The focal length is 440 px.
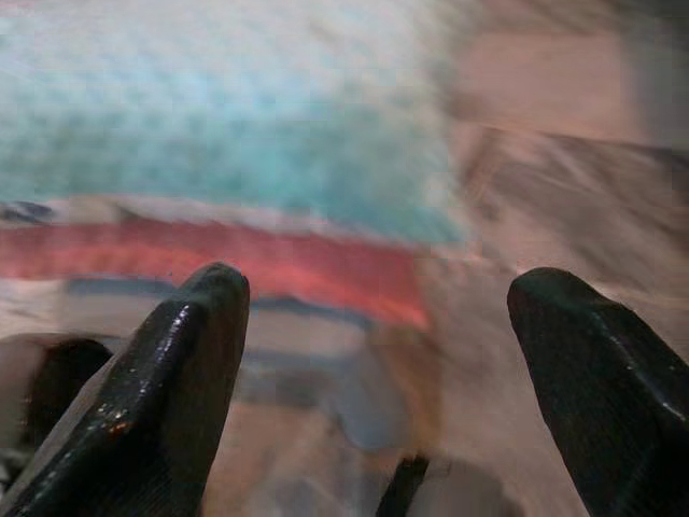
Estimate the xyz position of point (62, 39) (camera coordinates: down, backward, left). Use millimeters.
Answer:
(-151, -305, 196)

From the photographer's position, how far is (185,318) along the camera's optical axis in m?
0.071

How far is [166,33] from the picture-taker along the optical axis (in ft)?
0.918

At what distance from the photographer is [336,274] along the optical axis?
0.991 ft

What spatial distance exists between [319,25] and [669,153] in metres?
0.827

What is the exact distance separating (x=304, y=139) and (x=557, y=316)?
0.182 meters

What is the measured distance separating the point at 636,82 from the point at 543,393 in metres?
1.029

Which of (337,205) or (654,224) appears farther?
(654,224)

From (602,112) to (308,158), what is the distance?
845 mm

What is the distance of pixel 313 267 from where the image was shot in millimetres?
300

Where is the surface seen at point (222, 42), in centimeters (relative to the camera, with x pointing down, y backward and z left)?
(-12.7, -26.1, 7.3)

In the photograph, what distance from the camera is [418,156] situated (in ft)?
0.798

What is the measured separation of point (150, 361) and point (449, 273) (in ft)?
2.252

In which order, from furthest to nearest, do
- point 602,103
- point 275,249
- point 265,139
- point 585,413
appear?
point 602,103, point 275,249, point 265,139, point 585,413

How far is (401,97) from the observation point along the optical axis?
246 mm

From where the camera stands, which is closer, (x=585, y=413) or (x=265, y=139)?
(x=585, y=413)

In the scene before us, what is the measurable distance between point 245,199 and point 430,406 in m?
0.454

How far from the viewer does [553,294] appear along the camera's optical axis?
0.084m

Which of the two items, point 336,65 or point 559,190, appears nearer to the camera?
point 336,65

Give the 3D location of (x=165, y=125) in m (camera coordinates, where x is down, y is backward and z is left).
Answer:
(-0.076, -0.253, 0.104)

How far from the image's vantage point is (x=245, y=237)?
298 mm

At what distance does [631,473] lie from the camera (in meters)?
0.063

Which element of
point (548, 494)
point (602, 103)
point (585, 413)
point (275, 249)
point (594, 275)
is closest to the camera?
point (585, 413)
